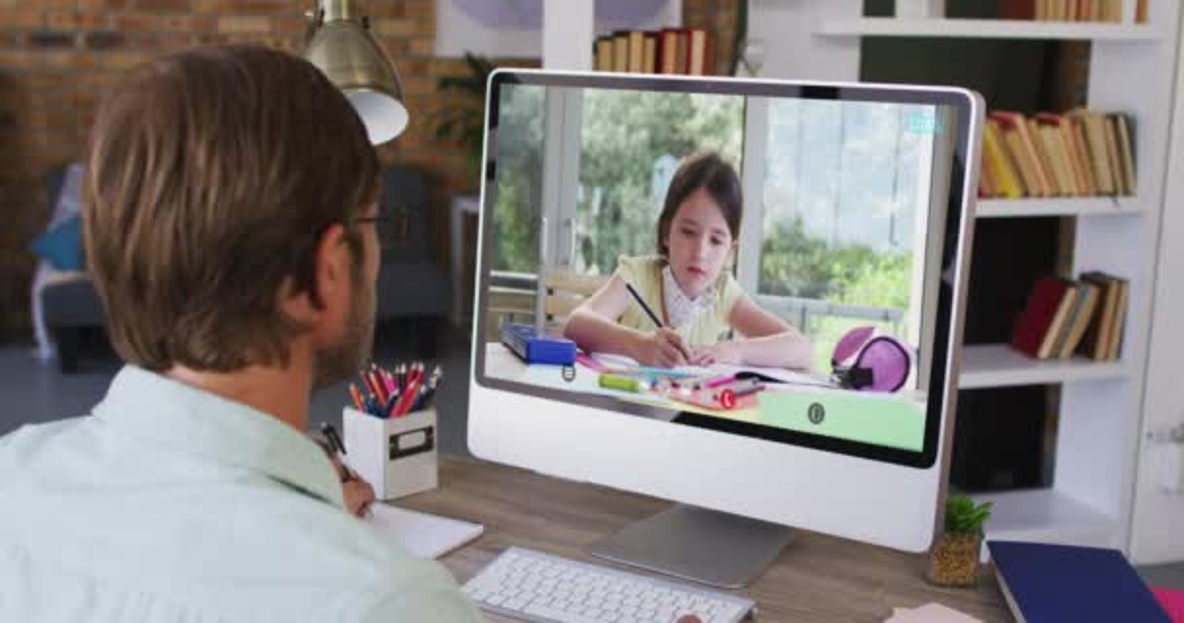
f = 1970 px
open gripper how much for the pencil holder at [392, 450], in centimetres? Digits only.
10.3
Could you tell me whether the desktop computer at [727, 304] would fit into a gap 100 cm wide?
yes
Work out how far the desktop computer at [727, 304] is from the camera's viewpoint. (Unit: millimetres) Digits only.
1980
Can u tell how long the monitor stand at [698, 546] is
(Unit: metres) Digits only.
0.194
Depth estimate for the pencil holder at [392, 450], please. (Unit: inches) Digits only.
85.9
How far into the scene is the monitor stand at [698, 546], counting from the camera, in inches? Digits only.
79.8
